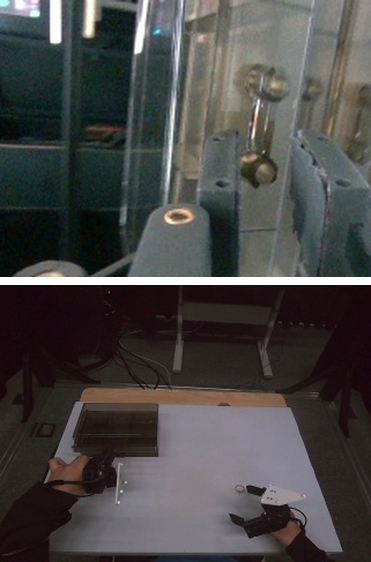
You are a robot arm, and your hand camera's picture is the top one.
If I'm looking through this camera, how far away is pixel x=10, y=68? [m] 1.68
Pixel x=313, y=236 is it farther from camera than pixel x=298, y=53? no
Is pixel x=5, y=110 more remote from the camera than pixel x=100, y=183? yes
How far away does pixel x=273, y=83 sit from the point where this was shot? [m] 0.13
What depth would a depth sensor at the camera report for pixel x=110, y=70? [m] 1.67
